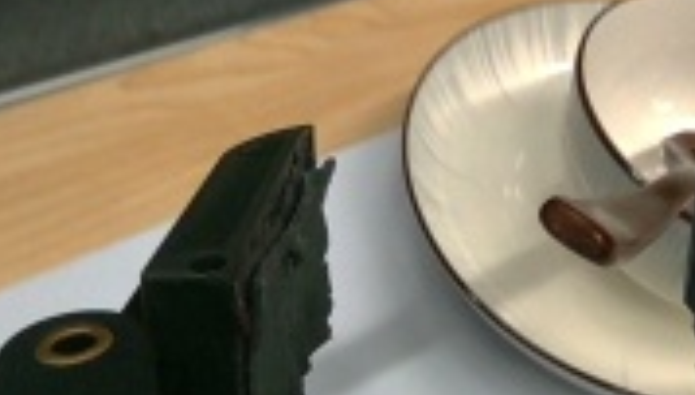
Question: Does the gap between the lens and pixel 220,111 exceed 0.7 m? Return a boolean.
Answer: false

Question: depth from camera for the saucer near 490,158
Measure in m.
Answer: approx. 0.300 m

Question: Which sits further from the lens, pixel 286,99 or pixel 87,76?
Answer: pixel 87,76

Question: Pixel 169,369 is how far from the camera, in m?
Answer: approx. 0.077 m

Question: how much further back is pixel 689,25 compared to pixel 677,260
Measure in m.
Answer: approx. 0.050 m

Question: Tell me the distance from the viewpoint to pixel 419,260. Measure in m.
Answer: approx. 0.283 m

